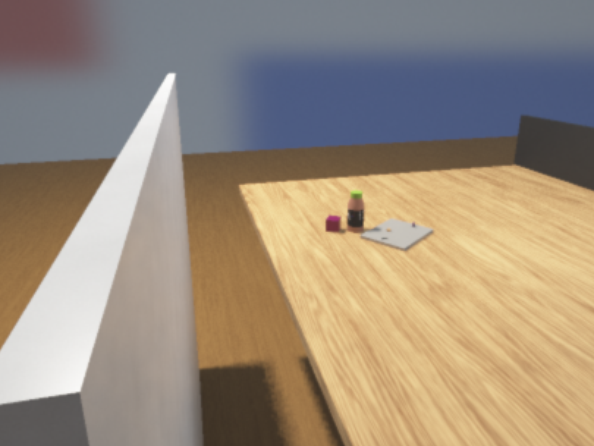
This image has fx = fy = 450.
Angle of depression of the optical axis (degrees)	21
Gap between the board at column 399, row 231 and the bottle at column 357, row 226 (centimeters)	1.7
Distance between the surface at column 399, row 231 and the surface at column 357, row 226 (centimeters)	10.5
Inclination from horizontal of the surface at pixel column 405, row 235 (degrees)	1
